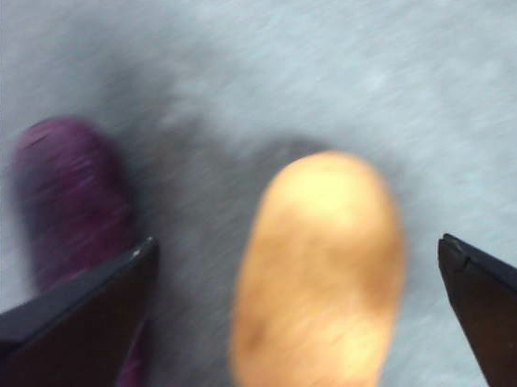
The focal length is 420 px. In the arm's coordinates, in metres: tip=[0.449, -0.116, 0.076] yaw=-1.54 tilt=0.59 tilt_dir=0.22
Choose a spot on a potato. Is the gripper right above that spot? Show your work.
Potato: pixel (320, 266)
Going straight down, the gripper lands at: (302, 250)
Error right in the picture ≈ 0.006 m
Error up in the picture ≈ -0.005 m
Picture right, in the arm's axes = (cos(yaw), sin(yaw)) = (cos(-1.54), sin(-1.54)) = (0.031, -1.000)
Picture up, in the arm's axes = (-sin(yaw), cos(yaw)) = (1.000, 0.031)
Move = error right × picture right + error up × picture up = 0.006 × (0.031, -1.000) + (-0.005) × (1.000, 0.031) = (-0.005, -0.006) m
New position = tip + move = (0.449, -0.116) + (-0.005, -0.006) = (0.444, -0.122) m
Length of the move = √((-0.005)² + (-0.006)²) = 0.008 m
Lined up (within 0.02 m)? 0.008 < 0.02, so yes
